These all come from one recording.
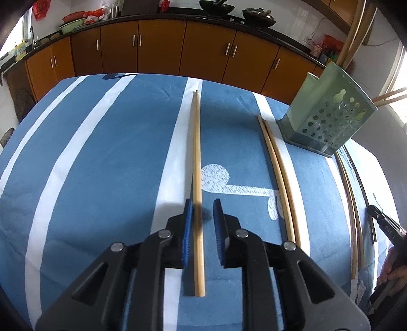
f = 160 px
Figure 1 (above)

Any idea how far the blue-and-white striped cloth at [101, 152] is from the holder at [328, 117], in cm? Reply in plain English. The actual distance between the blue-and-white striped cloth at [101, 152] and the holder at [328, 117] is close to 29.4 centimetres.
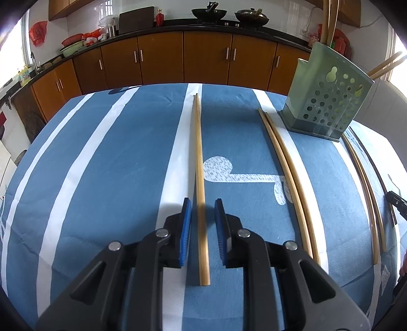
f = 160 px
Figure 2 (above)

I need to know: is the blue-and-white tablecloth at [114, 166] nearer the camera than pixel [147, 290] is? no
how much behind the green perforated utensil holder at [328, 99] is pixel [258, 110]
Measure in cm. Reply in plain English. The distance from the camera to pixel [258, 110] minus the distance to the green perforated utensil holder at [328, 99] comes out to 7.9 centimetres.
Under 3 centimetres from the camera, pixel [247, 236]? no
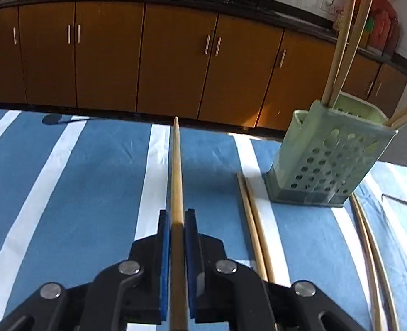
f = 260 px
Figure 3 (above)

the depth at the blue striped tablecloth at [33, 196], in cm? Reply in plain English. The blue striped tablecloth at [33, 196] sits 24.1 centimetres from the camera.
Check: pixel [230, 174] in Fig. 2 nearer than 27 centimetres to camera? yes
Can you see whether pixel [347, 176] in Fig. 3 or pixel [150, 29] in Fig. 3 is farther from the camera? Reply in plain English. Looking at pixel [347, 176] in Fig. 3 and pixel [150, 29] in Fig. 3, the one further back is pixel [150, 29] in Fig. 3.
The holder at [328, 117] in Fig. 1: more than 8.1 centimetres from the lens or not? yes
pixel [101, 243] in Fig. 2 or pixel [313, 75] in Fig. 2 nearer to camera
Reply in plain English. Weighing pixel [101, 243] in Fig. 2 against pixel [313, 75] in Fig. 2 for camera distance, the nearer is pixel [101, 243] in Fig. 2.
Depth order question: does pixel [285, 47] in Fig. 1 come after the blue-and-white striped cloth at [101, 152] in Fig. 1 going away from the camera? yes
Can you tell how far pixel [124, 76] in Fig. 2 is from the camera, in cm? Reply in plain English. Relative to the camera, pixel [124, 76] in Fig. 2 sits at a depth of 111.7 centimetres.
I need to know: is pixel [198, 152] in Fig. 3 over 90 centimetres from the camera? no
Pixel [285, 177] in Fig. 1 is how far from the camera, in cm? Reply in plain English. The distance from the camera to pixel [285, 177] in Fig. 1 is 16.6 centimetres.
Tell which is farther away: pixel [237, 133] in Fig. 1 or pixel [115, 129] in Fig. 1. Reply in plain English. In terms of distance to the camera, between pixel [237, 133] in Fig. 1 and pixel [115, 129] in Fig. 1 the larger belongs to pixel [237, 133] in Fig. 1.
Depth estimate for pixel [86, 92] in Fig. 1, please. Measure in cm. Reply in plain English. Pixel [86, 92] in Fig. 1 sits 20.0 centimetres from the camera.
